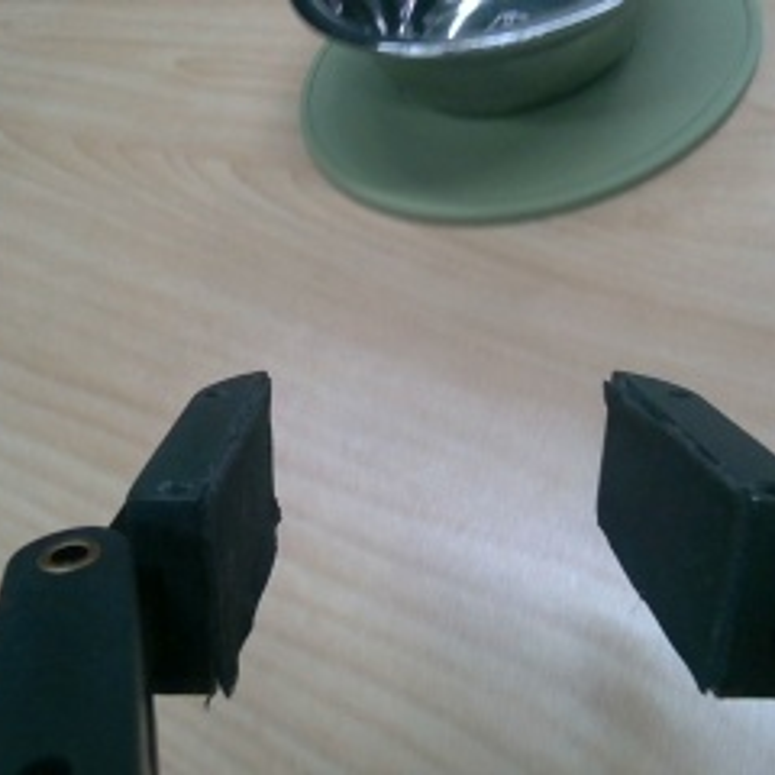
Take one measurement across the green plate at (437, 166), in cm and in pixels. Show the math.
Actual span ≈ 14.2 cm
Opposite edges: (310, 148), (744, 87)
Apparent span = sqrt((744 - 310)^2 + (148 - 87)^2) = 438 px
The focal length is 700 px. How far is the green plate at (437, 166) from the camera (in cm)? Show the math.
Depth = focal length * actual span / apparent span = 700 * 14.2 / 438 = 22.7 cm
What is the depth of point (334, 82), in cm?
27.1
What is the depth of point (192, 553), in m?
0.071
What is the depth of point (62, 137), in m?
0.316
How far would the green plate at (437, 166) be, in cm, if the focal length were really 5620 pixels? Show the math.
Depth = focal length * actual span / apparent span = 5620 * 14.2 / 438 = 182.2 cm
